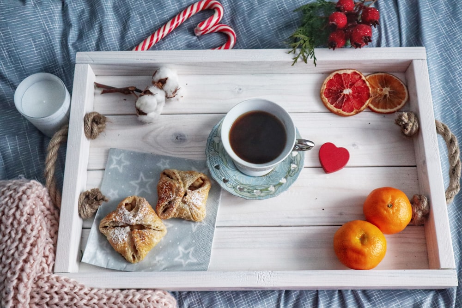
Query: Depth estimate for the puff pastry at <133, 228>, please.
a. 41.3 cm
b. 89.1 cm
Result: b.
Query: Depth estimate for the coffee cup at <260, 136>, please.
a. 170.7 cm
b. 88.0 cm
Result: b.
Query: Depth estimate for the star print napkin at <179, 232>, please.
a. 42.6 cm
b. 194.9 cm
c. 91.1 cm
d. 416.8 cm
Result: c.
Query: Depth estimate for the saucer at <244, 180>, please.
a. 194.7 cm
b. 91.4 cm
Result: b.
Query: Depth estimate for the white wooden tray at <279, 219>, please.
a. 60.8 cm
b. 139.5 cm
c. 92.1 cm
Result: c.
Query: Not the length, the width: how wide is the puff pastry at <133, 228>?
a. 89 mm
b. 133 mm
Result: a.
